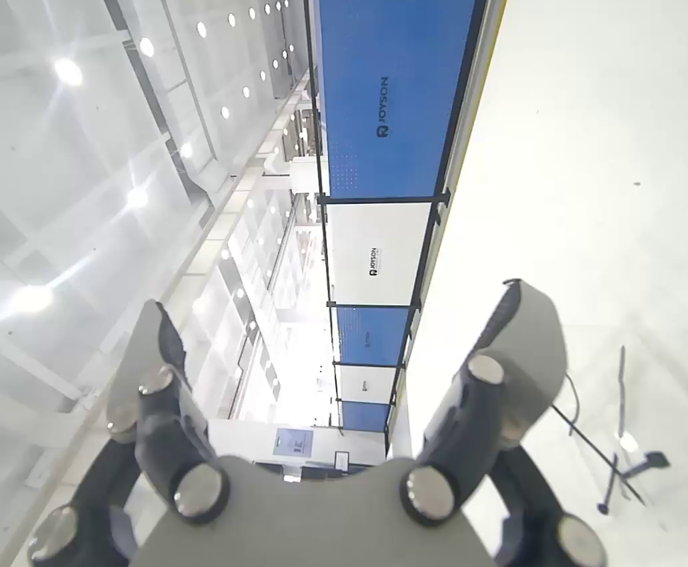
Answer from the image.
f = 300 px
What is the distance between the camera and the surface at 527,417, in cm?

7.6 cm

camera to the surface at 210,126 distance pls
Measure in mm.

3990 mm

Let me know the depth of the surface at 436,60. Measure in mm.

1229 mm

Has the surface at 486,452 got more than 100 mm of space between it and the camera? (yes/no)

no

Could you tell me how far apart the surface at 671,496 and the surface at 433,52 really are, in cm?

151.2 cm

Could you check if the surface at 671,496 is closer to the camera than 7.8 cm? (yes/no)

no

